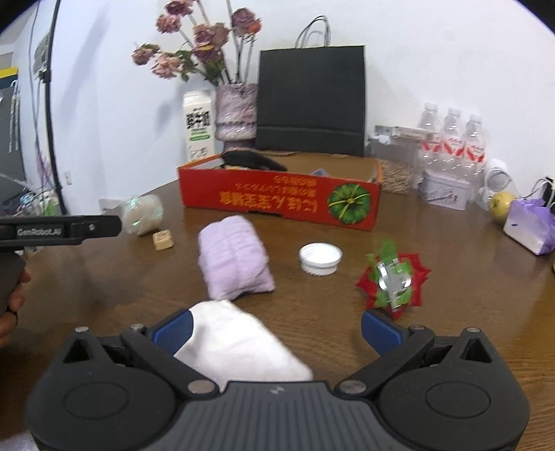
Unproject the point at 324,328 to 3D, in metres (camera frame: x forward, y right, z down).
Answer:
(0.191, 0.035, 0.060)

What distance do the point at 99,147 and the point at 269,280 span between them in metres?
1.204

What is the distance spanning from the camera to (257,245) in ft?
0.752

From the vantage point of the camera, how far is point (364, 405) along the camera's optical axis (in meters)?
0.048

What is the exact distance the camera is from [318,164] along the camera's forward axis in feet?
1.751

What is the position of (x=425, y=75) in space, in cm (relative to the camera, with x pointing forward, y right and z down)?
(44.3, 35.8, -42.4)

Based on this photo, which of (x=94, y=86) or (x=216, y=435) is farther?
(x=94, y=86)

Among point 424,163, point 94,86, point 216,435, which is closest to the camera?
point 216,435

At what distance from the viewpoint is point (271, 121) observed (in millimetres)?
542

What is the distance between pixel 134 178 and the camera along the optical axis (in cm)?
92.6

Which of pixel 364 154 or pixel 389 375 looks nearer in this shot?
pixel 389 375

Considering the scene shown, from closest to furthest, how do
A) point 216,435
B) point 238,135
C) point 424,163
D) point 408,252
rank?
point 216,435
point 408,252
point 424,163
point 238,135

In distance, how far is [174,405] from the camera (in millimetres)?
46

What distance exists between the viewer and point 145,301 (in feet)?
0.698

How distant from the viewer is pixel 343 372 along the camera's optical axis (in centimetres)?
15.4

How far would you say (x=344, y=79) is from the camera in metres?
0.434

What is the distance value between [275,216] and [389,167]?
0.294 meters

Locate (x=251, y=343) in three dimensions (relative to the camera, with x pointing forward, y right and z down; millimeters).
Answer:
(162, -18, 61)

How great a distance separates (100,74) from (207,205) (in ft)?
3.406

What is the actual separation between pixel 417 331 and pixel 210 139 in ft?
2.038

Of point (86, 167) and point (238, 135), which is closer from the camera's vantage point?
point (238, 135)

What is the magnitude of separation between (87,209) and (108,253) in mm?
1262

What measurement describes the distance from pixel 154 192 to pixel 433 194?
2.007 ft
